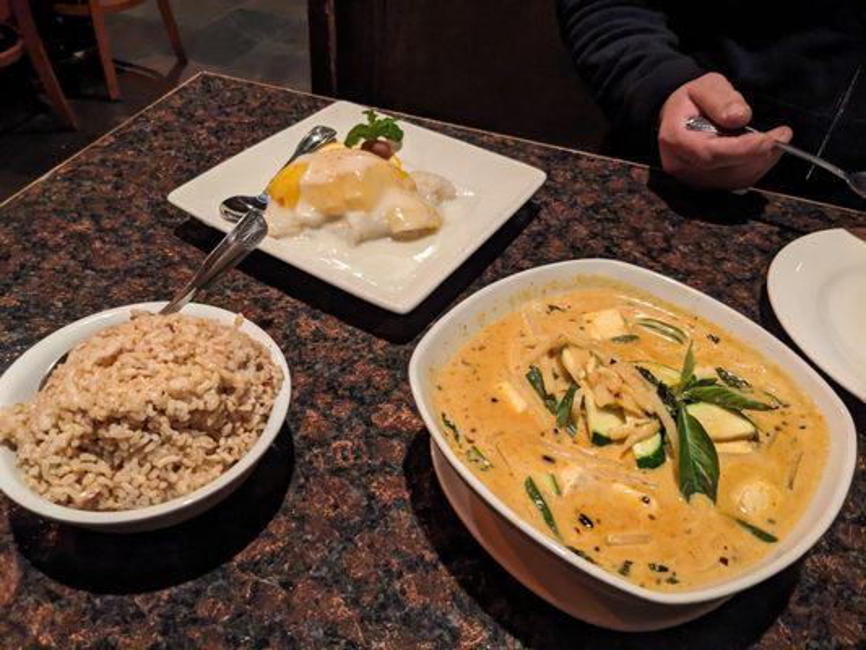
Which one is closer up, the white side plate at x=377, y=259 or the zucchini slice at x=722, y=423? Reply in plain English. The white side plate at x=377, y=259 and the zucchini slice at x=722, y=423 differ in depth, and the closer of them is the zucchini slice.
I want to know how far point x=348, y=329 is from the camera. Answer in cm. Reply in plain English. Relative to the camera, point x=348, y=329 sits at a depth of 57.9 cm.
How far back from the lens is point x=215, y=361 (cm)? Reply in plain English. Relative to the camera, point x=215, y=361 sits at a depth of 45.8 cm.
